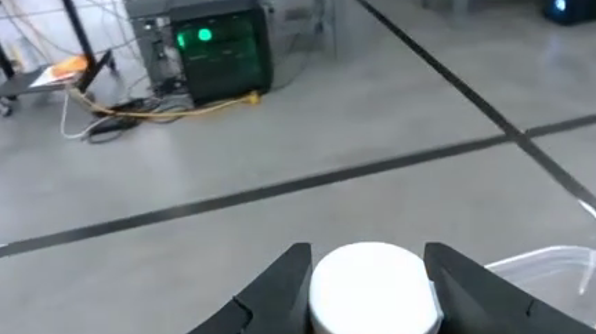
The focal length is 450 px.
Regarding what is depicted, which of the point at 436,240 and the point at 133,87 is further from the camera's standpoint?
the point at 133,87

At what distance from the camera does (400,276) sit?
0.088 meters

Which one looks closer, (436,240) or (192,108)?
(436,240)

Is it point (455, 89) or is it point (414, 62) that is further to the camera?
point (414, 62)

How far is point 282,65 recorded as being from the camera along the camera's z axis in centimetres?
315.7

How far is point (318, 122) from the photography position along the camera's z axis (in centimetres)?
246.8

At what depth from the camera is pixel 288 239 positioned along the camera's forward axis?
1727 millimetres

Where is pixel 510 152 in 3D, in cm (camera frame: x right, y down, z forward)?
(99.1, -6.8, 201.6)

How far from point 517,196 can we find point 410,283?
6.207 feet

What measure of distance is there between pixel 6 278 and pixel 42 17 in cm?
234.6

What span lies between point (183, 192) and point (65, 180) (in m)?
0.648

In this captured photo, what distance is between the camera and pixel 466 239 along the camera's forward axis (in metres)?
1.610

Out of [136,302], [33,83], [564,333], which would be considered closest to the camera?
[564,333]

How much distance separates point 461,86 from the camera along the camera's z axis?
260.9 cm

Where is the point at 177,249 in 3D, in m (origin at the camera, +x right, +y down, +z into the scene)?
(-0.462, 0.320, 1.759)

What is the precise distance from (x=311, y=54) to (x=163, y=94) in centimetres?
106.4

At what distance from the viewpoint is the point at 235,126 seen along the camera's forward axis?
252.8cm

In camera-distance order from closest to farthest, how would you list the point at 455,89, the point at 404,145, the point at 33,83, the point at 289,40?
the point at 404,145, the point at 455,89, the point at 33,83, the point at 289,40

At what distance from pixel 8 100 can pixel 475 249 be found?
9.653ft

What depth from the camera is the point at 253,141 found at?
2.378 metres

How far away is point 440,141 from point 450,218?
0.575m

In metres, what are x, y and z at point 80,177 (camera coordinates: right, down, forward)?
(-1.056, 0.054, 2.265)

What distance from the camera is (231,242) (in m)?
1.751
